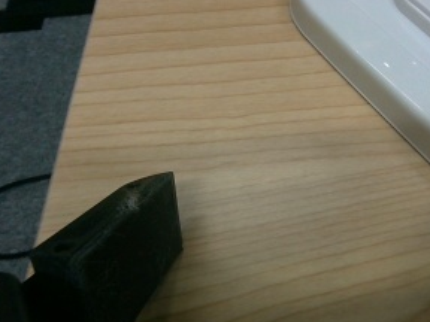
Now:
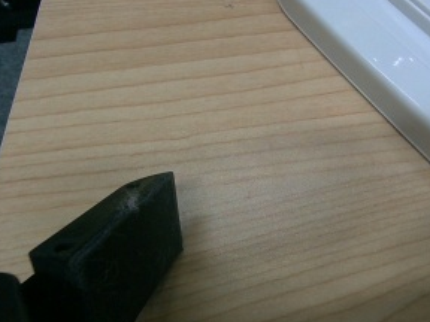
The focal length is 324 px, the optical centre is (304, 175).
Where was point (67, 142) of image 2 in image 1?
[128, 116]
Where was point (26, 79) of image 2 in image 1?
[88, 56]
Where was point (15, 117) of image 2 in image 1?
[79, 90]
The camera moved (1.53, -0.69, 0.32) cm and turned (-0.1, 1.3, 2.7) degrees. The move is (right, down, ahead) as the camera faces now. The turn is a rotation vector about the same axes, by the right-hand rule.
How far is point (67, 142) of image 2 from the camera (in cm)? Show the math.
Same point in image 1: (128, 116)
Lens distortion: small
Without the rotation = (128, 116) rotated by (0.1, -1.3, -2.7) degrees = (116, 123)
Disparity in x = 116 - 67 = 49 px
Pixels from centre = 116 - 304 = -188 px
Depth = (focal length * move right - pixels from centre * move ahead) / disparity = (324 * 1.53 - (-188) * 0.32) / 49 = (495.72 - (-60.16)) / 49 = 555.88 / 49 = 11.3 cm
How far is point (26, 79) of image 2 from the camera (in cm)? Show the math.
Same point in image 1: (88, 56)
Lens distortion: small
Without the rotation = (88, 56) rotated by (0.1, -1.3, -2.7) degrees = (72, 64)
Disparity in x = 72 - 26 = 46 px
Pixels from centre = 72 - 304 = -232 px
Depth = (focal length * move right - pixels from centre * move ahead) / disparity = (324 * 1.53 - (-232) * 0.32) / 46 = (495.72 - (-74.24)) / 46 = 569.96 / 46 = 12.4 cm
